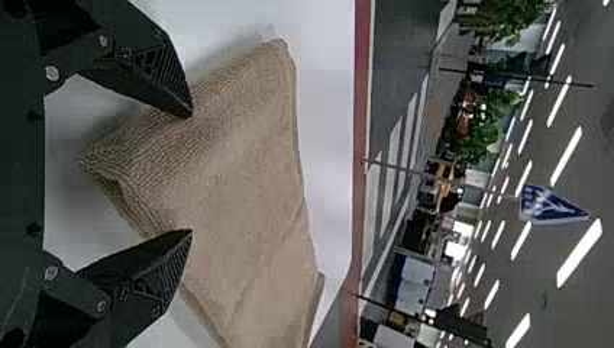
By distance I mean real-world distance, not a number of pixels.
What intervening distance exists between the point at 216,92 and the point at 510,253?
30.261 ft

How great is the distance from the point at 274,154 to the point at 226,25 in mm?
125

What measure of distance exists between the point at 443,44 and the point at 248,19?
23.764 ft

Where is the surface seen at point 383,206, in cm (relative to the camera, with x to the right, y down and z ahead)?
(125.1, 56.0, 518.0)

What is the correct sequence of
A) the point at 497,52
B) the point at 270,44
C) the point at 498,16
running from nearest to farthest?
the point at 270,44 < the point at 498,16 < the point at 497,52

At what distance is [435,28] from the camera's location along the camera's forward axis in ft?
17.85

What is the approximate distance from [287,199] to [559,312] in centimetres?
559.6

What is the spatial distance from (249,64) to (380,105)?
3.61 meters

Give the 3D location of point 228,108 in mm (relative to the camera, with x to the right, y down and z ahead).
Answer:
(-59, -49, 235)

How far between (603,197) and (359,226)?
309.9 centimetres

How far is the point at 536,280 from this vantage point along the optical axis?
18.038 ft

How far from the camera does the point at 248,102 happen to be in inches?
9.94

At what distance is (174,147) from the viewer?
0.20 m

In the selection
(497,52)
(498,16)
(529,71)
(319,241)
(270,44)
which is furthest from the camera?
(497,52)

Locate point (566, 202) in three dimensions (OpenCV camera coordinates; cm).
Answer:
(226.2, 25.8, 270.2)

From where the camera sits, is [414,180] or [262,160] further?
[414,180]

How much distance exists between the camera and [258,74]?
0.26m

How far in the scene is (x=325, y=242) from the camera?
550mm

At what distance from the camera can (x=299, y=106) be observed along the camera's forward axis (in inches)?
13.61

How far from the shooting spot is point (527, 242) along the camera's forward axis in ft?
21.63

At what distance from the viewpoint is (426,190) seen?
787.2 centimetres

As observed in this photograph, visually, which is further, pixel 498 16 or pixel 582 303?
pixel 498 16

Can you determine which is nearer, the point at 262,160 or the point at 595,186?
the point at 262,160
